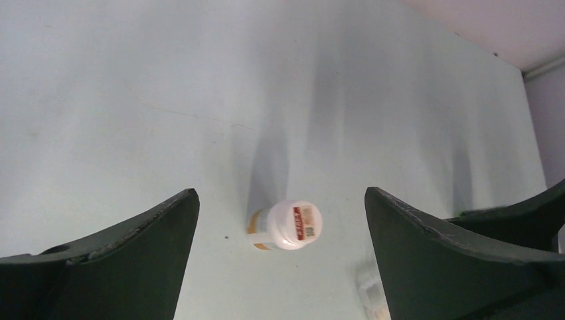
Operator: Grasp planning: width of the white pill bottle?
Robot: 0.043 meters
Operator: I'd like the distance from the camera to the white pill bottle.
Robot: 0.257 meters
